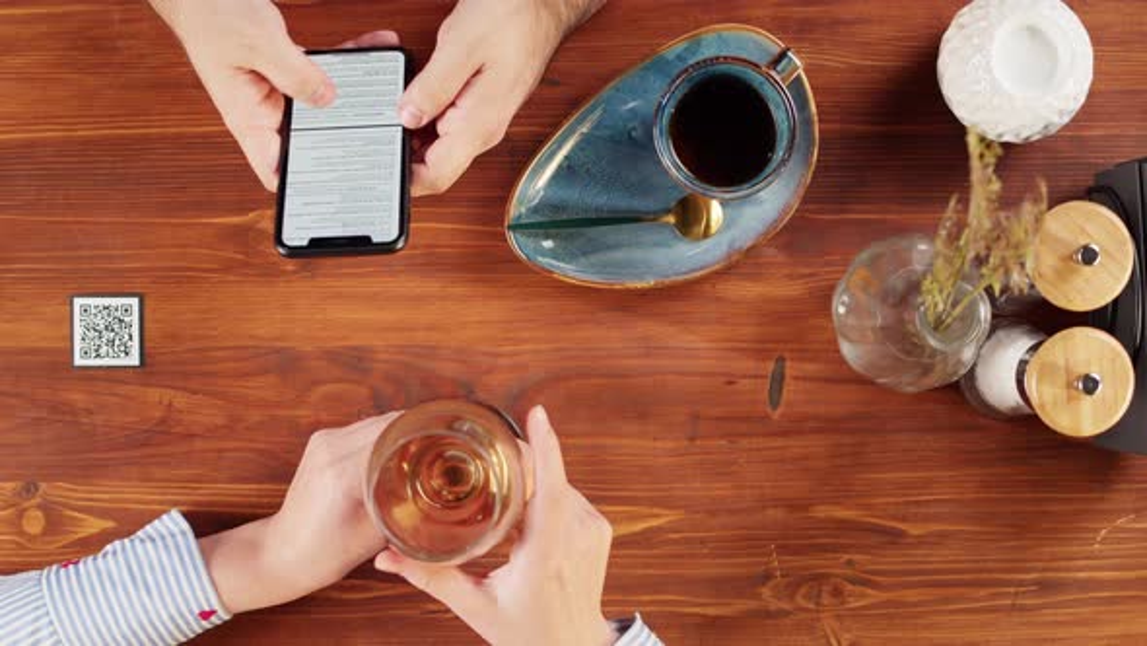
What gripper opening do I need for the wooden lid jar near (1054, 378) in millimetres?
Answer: Looks like 61 mm.
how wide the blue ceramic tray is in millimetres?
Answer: 147 mm or so.
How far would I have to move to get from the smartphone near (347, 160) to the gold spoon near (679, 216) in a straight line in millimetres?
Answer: Best guess: 235 mm.
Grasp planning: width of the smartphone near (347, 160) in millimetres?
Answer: Just about 86 mm.
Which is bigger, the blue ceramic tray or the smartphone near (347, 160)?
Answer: The bigger one is the blue ceramic tray.
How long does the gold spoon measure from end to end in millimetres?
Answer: It's about 151 mm long.
